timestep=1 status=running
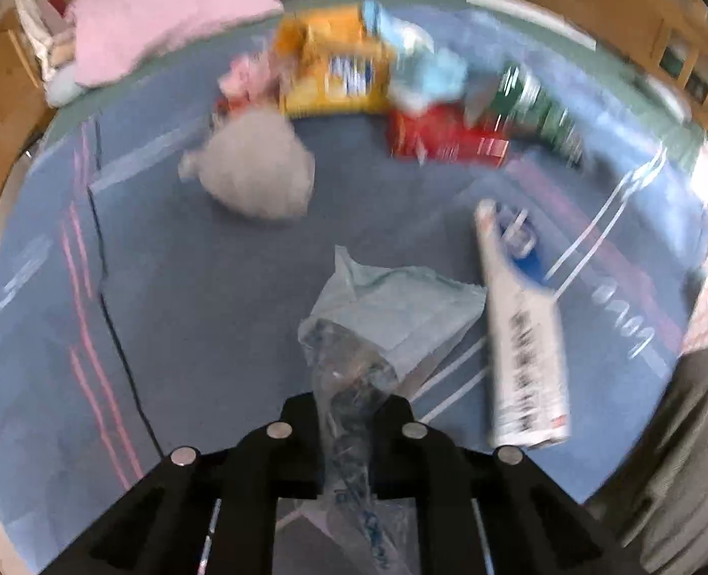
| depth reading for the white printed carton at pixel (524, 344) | 5.6 inches |
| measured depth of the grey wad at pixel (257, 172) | 6.5 inches |
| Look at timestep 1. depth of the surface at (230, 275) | 7.1 inches |
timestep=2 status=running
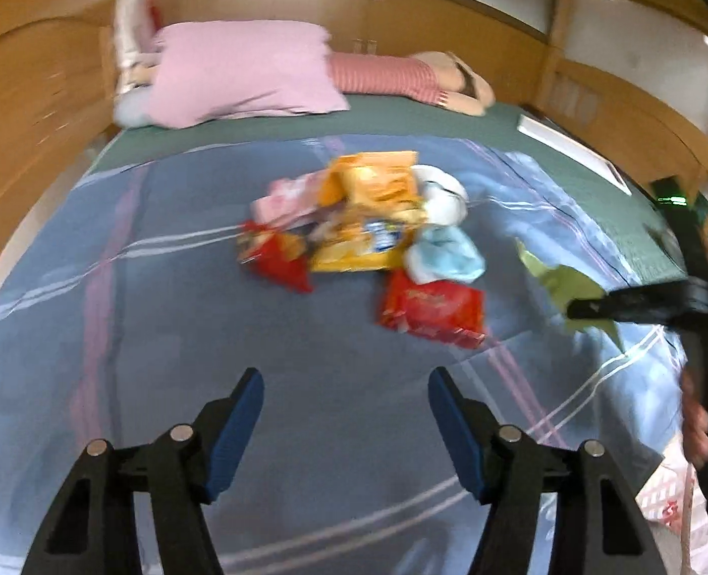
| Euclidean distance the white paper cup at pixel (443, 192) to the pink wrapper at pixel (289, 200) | 7.4 inches |
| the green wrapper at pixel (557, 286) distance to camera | 10.1 inches |
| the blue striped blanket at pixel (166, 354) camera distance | 8.6 inches |
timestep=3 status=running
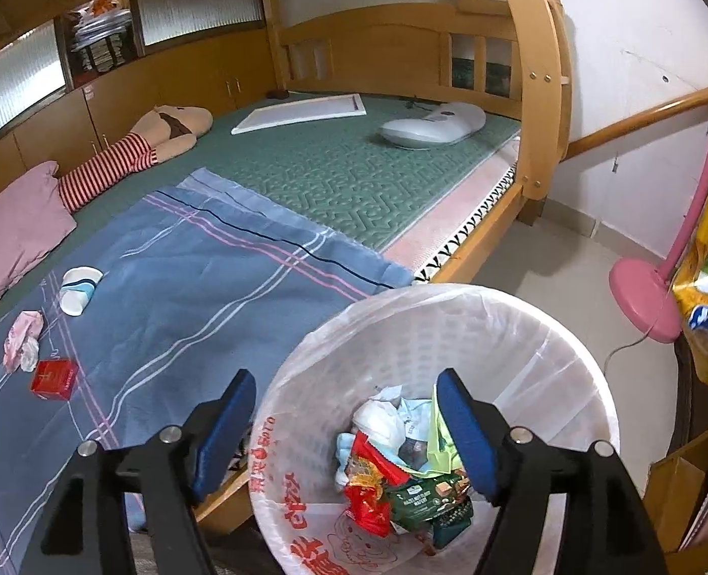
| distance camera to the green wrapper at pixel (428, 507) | 9.9 inches |
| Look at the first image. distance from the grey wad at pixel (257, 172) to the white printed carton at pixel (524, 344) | 6.9 inches |
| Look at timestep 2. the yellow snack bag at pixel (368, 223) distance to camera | 11.2 inches |
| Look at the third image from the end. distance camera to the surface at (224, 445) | 5.4 inches |
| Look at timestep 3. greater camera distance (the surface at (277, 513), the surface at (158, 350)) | the surface at (158, 350) |
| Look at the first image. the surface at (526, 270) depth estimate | 6.4 inches |
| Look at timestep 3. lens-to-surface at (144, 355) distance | 12.3 inches |
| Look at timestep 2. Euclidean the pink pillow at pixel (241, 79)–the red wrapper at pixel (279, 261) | 23.4 inches |
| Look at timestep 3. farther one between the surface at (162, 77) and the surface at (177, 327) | the surface at (162, 77) |
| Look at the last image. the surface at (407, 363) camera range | 13.1 inches |
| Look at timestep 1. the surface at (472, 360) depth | 6.3 inches |
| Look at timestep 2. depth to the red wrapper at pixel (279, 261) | 10.6 inches |
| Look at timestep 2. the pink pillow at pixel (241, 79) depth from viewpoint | 22.7 inches |
